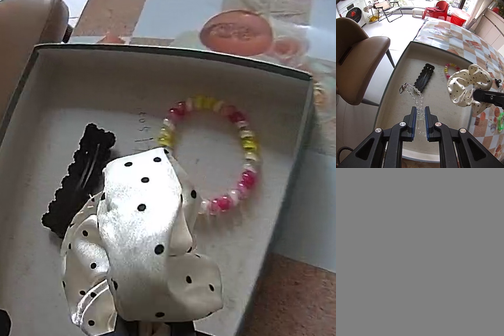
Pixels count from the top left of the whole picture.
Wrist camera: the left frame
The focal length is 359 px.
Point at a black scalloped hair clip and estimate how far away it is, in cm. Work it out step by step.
Pixel: (82, 170)
Endpoints: (56, 234), (106, 131)
Apparent span = sqrt((106 - 56)^2 + (234 - 131)^2) = 114 px
Actual span: about 7.9 cm
Distance from the camera = focal length * actual span / apparent span = 359 * 7.9 / 114 = 24.9 cm
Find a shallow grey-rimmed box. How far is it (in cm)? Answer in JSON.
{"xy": [300, 147], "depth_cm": 17.1}
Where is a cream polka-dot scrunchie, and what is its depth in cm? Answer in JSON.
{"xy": [148, 240], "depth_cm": 9.8}
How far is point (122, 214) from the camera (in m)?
0.104
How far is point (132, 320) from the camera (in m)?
0.101
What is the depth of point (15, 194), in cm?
28.0
